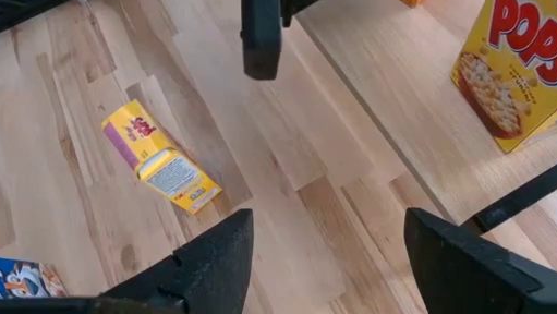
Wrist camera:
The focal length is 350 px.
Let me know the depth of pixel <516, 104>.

That's 7.8in.

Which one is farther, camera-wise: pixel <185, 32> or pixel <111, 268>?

That's pixel <185, 32>.

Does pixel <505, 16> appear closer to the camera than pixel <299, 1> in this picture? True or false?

true

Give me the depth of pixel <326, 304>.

Roughly 13.6in.

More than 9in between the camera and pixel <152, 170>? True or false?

true

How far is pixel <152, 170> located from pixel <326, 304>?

8.2in or so.

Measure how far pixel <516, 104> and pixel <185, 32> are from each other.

Roughly 17.7in.

